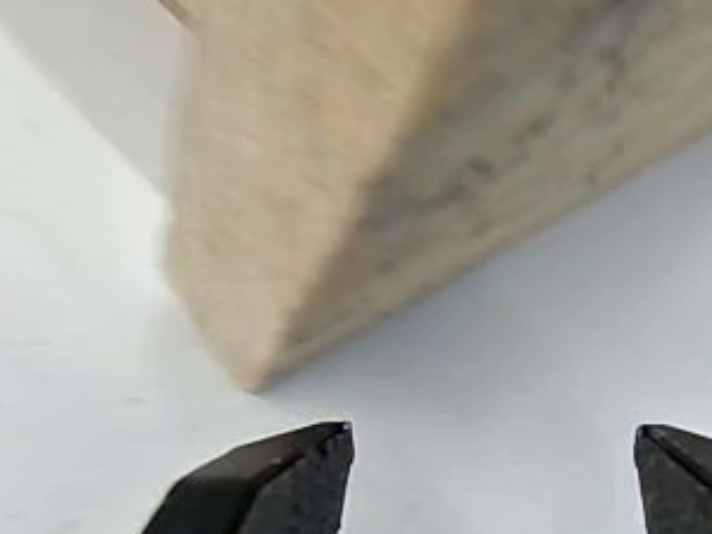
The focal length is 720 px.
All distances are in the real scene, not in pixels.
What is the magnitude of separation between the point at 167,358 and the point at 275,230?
41 mm

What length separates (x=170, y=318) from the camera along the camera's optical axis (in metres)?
0.136

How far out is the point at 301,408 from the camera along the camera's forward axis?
0.130 m

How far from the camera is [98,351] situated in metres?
0.129

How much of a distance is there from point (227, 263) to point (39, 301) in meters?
0.035

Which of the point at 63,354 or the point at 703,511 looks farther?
the point at 63,354

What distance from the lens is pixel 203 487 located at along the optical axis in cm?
7.3

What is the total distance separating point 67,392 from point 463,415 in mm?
65

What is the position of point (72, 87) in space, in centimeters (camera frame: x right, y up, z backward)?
(-5.0, 3.1, -15.7)

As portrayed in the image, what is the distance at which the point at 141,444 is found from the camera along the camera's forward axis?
0.122 metres

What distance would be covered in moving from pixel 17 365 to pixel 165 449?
0.025 m

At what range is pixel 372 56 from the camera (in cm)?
7.5

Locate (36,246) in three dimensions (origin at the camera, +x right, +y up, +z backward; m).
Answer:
(-0.052, 0.002, -0.137)

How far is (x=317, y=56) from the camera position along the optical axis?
82 millimetres

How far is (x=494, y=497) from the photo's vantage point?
0.125 meters

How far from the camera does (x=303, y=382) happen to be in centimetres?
13.3

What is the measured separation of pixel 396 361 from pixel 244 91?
0.195 ft

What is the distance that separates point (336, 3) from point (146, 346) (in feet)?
0.246

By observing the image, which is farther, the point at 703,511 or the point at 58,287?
the point at 58,287

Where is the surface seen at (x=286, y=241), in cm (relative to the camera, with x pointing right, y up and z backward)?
(-0.9, 0.3, -10.2)
